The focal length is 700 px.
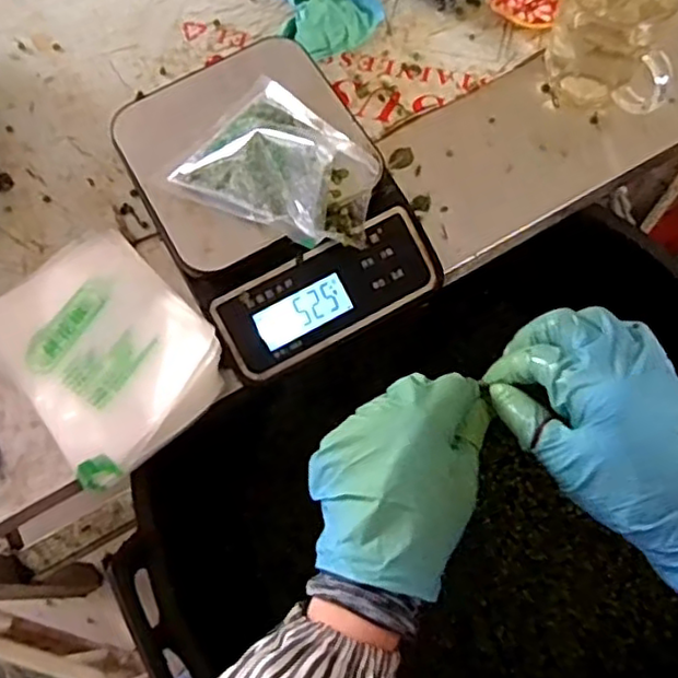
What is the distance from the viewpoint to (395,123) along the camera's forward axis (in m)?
0.525

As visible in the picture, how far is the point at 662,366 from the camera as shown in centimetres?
37.3

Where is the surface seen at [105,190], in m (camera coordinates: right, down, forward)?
(-0.171, -0.109, 0.513)

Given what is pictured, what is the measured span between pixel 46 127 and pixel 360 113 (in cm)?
24.0

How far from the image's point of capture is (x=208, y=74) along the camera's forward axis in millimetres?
487

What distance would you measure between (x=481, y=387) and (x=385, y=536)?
11.2cm

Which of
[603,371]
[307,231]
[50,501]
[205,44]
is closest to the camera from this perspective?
[603,371]

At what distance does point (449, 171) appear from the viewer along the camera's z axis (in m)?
0.509

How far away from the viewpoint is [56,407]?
1.459 ft

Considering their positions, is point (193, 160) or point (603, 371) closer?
point (603, 371)

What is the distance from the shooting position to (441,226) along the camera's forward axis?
49.4cm

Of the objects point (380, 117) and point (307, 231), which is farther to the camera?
point (380, 117)

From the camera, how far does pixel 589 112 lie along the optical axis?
0.519 meters

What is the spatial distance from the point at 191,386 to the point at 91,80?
10.92 inches

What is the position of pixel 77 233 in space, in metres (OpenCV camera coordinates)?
(-0.187, -0.076, 0.500)

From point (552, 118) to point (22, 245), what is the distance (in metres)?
0.400

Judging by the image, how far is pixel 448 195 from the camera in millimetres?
502

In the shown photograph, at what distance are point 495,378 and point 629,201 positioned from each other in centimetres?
37.6

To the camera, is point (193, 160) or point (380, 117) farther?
point (380, 117)

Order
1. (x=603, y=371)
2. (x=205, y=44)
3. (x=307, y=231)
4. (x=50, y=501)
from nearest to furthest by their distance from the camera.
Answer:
(x=603, y=371)
(x=307, y=231)
(x=50, y=501)
(x=205, y=44)

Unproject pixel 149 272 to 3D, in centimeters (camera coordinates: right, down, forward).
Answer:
(-12.8, -4.5, 47.2)

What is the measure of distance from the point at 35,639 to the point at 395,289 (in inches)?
17.27

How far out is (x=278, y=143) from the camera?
0.400m
